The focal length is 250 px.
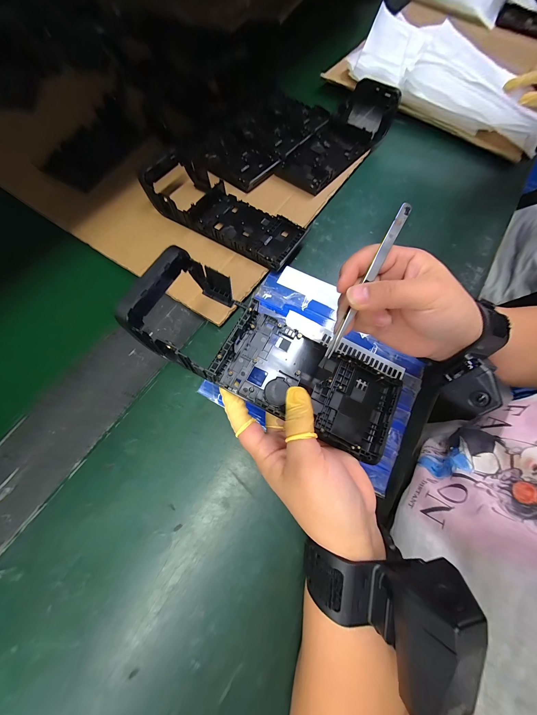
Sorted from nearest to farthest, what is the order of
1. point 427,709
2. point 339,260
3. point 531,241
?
point 427,709 < point 339,260 < point 531,241

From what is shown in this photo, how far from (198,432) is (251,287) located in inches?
6.90

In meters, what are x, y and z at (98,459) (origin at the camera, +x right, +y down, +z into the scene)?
(-0.164, 0.098, 0.237)

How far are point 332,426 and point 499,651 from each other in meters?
0.132

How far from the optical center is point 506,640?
0.399 ft

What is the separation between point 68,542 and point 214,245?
0.347 m

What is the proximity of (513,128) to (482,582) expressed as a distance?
61.3 cm

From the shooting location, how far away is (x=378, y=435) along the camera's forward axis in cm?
19.8

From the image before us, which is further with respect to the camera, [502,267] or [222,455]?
[502,267]

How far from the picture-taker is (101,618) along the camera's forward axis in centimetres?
19.8

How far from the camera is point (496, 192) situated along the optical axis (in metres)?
0.417

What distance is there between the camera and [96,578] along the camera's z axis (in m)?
0.209

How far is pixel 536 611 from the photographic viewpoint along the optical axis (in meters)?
0.119

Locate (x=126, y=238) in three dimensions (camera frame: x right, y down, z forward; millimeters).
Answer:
(-196, -166, 340)

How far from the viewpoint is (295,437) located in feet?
0.513

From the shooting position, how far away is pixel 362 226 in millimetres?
360

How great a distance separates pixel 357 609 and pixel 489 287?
28.02 inches

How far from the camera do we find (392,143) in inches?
16.63

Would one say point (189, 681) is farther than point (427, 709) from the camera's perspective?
Yes

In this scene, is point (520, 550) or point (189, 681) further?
point (189, 681)

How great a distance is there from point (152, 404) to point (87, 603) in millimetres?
165

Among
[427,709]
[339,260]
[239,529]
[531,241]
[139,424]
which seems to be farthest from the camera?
[531,241]

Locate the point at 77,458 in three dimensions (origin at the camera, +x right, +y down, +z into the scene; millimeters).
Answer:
(-184, 98, 237)
